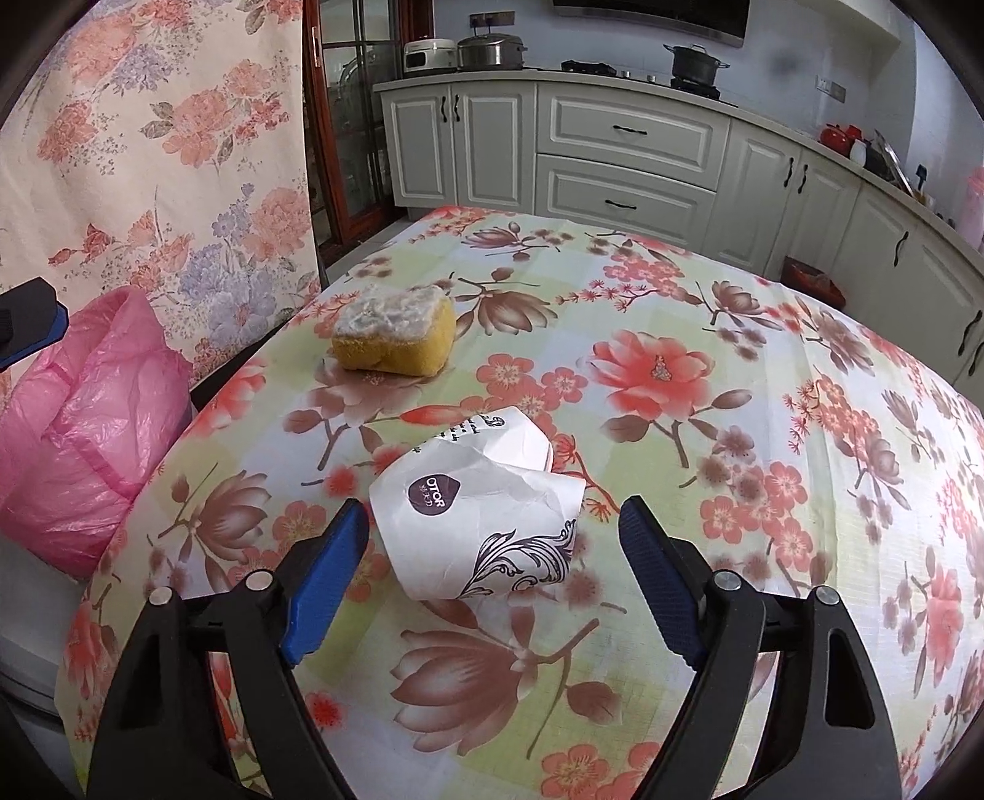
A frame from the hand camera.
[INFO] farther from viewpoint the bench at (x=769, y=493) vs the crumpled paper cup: bench
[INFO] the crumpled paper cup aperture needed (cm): 6.6
